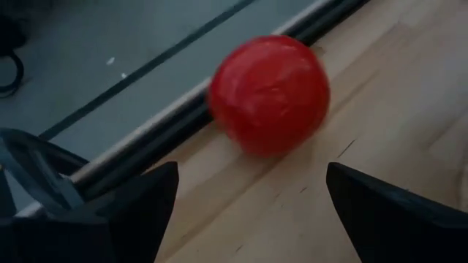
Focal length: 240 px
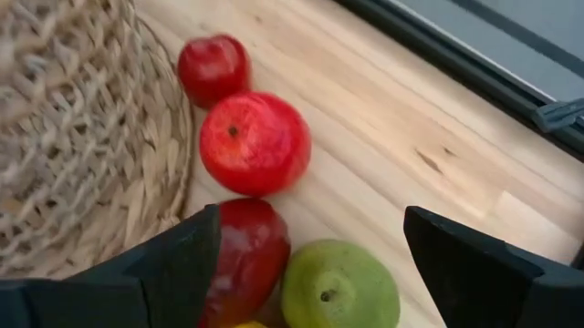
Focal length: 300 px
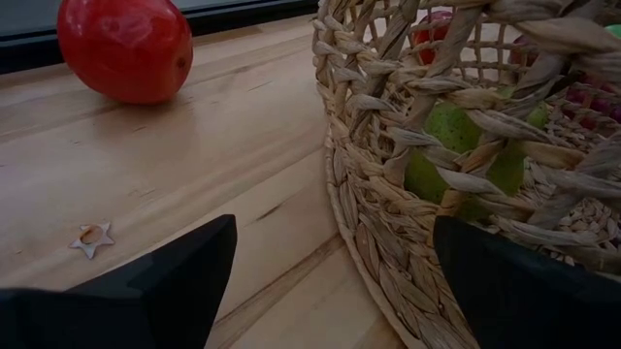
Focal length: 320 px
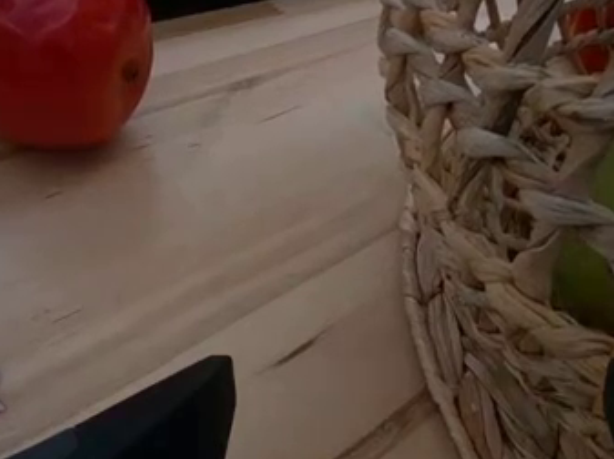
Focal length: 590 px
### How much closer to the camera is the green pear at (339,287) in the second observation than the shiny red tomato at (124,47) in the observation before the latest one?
4.2 cm

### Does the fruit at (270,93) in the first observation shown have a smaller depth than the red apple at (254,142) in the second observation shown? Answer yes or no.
yes

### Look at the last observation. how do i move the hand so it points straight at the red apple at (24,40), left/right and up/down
13.2 cm to the left, 6.6 cm up

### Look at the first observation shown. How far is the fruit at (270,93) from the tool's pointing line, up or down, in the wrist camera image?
3.3 cm up

